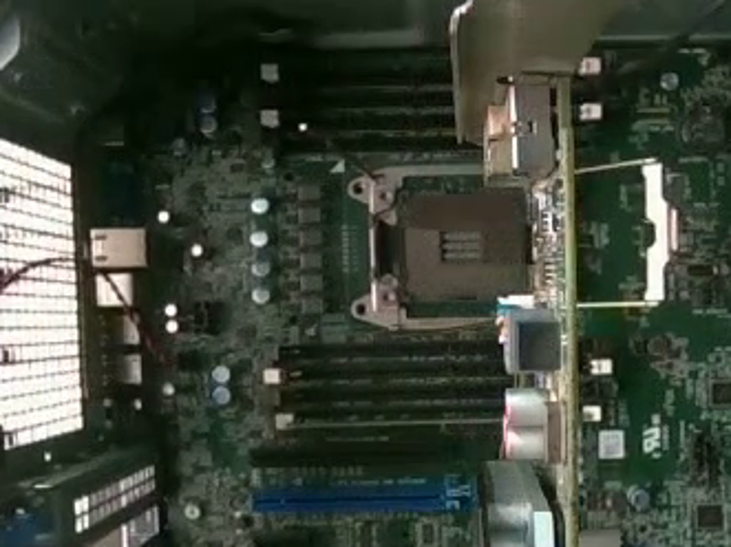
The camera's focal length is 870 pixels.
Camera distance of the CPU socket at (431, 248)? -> approximately 40.6cm
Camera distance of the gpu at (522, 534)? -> approximately 13.1cm
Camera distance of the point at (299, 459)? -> approximately 40.7cm
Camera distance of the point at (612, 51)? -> approximately 40.0cm
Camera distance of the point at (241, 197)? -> approximately 41.9cm
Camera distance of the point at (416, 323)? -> approximately 40.6cm
